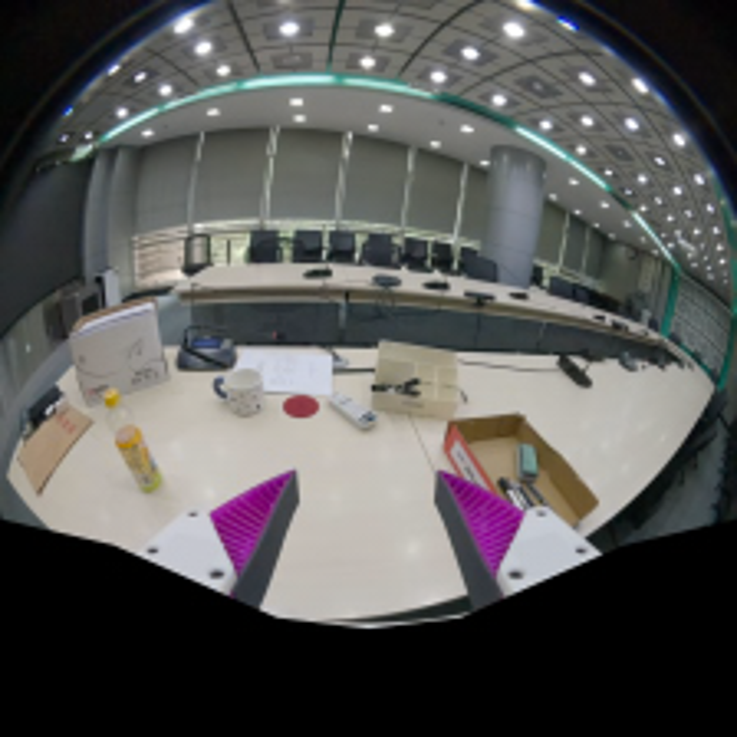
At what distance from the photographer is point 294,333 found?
221.0 centimetres

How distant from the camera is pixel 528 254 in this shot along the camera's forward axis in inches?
151.18

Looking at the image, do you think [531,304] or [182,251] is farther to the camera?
[182,251]

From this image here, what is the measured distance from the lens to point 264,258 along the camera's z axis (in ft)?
13.764

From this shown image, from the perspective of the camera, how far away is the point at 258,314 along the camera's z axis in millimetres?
2019

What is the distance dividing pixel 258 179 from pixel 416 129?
9.285 ft

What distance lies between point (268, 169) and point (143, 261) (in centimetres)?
287.5

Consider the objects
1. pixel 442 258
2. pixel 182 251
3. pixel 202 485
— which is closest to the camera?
pixel 202 485

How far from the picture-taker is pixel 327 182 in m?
4.405

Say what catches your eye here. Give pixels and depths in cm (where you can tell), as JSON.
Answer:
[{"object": "open cardboard box", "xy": [518, 472], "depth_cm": 54.3}, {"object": "white box", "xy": [120, 350]}, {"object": "small white cup", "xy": [245, 396], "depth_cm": 61.2}, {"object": "pale tabletop", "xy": [363, 495], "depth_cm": 49.0}]

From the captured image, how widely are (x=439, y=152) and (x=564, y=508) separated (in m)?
6.393

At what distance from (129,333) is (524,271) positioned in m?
4.898

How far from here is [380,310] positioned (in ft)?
6.905

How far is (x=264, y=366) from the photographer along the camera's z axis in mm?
822

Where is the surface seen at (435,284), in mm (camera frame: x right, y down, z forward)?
(529, -656, 2171)

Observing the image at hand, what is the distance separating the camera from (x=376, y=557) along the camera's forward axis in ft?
1.239

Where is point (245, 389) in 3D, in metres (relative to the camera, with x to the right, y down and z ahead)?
(-0.278, 0.050, 0.604)

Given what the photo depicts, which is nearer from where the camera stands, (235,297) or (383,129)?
(235,297)
